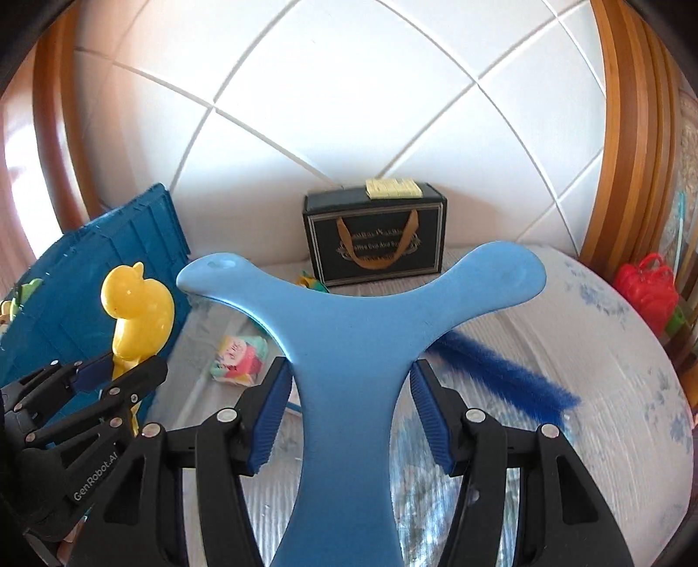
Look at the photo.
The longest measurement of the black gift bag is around 28 cm.
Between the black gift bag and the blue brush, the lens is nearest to the blue brush.
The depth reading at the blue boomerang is 12 cm.
